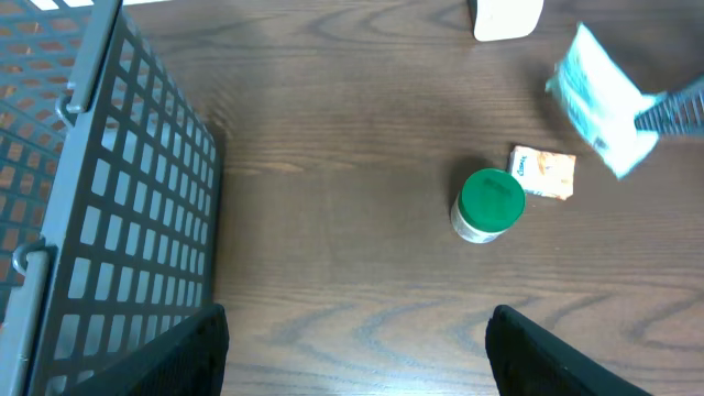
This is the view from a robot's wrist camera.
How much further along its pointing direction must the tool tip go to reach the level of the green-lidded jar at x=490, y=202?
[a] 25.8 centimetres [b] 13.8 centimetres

a

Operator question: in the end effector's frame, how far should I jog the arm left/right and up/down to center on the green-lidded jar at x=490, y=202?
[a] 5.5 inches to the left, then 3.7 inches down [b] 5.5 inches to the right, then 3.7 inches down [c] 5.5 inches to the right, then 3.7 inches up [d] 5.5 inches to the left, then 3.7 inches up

b

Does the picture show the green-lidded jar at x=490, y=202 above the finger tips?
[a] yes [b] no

a

